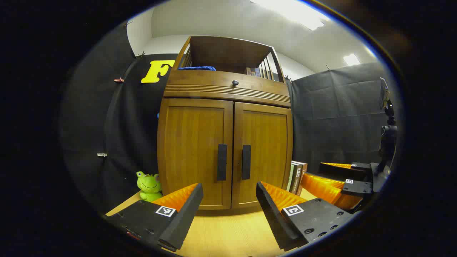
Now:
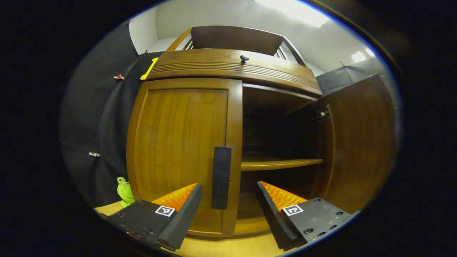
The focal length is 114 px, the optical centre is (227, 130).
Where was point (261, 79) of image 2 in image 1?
[246, 99]
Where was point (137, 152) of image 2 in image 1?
[166, 150]
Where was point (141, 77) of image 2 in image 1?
[142, 81]
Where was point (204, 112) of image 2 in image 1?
[210, 124]
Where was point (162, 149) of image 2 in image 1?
[185, 147]
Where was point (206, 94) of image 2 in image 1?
[211, 112]
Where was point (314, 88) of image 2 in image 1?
[286, 102]
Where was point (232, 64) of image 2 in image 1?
[227, 87]
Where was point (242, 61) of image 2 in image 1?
[233, 85]
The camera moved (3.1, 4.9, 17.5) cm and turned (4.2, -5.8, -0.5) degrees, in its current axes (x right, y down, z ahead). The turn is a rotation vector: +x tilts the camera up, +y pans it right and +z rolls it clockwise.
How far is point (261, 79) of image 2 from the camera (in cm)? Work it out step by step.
In image 1: (246, 99)
Lens distortion: too large to triangulate
Estimated depth ~ 27.2 cm
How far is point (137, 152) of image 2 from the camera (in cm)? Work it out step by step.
In image 1: (166, 150)
Lens distortion: too large to triangulate
Estimated depth ~ 20.8 cm
